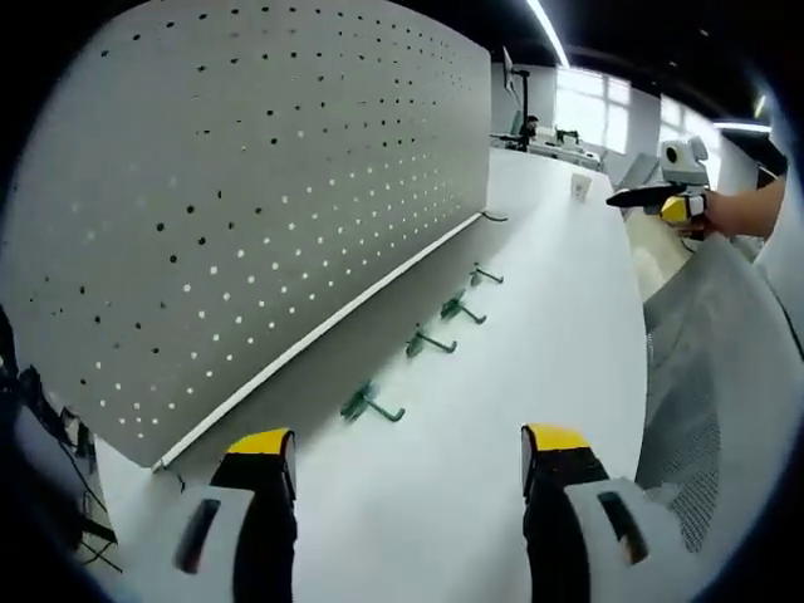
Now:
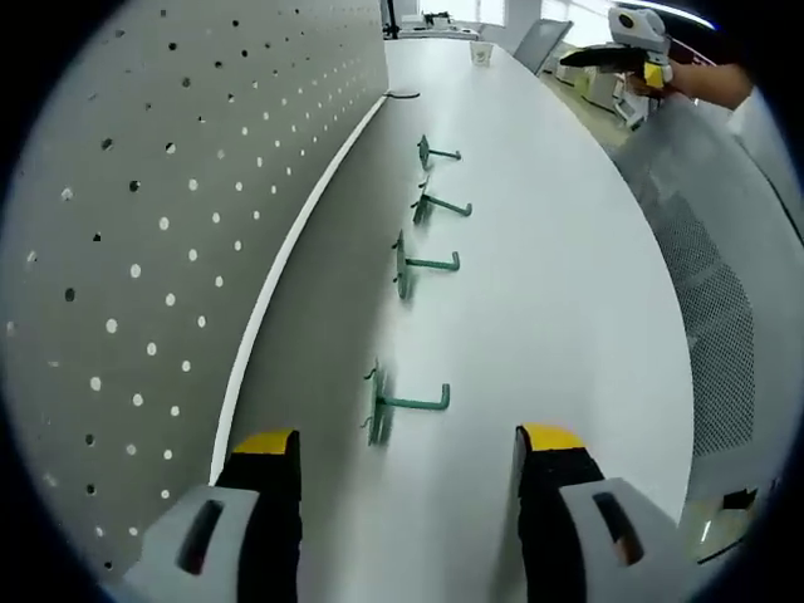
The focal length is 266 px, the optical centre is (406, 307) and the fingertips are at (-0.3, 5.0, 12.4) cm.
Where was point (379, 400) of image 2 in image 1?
[361, 395]
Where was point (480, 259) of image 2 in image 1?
[477, 351]
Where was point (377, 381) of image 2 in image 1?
[367, 388]
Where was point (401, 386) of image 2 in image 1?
[378, 399]
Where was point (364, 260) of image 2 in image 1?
[392, 329]
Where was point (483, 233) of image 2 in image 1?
[490, 336]
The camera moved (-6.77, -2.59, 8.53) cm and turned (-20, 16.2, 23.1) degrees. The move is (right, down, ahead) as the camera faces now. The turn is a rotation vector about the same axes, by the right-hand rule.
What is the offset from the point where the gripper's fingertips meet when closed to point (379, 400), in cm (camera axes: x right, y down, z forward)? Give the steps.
In image 1: (361, 395)
Lens distortion: small
With the camera's turn undone = (361, 395) rotated by (20, -16.2, -23.1) degrees = (306, 330)
Shift in x = 306 - 379 = -73 px
Pixels from centre = 306 - 406 = -100 px
Depth = (focal length * move right - pixels from centre * move ahead) / shift = (266 * (-6.77) - (-100) * 8.53) / (-73) = (-1800.82 - (-853)) / (-73) = -947.82 / (-73) = 13.0 cm
Right of the camera: about -1.4 cm
Down from the camera: about 4.7 cm
Offset = (right, down, depth) - fingertips = (-1.4, 4.7, 13.0) - (-0.3, 5.0, 12.4) = (-1.1, -0.3, 0.6) cm
Between the fingers? maybe
